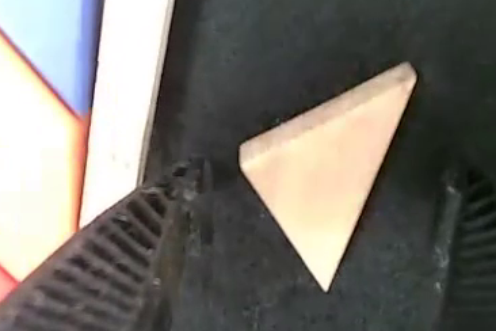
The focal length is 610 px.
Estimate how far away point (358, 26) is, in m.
0.11
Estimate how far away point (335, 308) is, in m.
0.13
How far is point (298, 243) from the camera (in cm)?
12.3
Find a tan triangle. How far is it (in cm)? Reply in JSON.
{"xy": [334, 166], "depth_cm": 11.5}
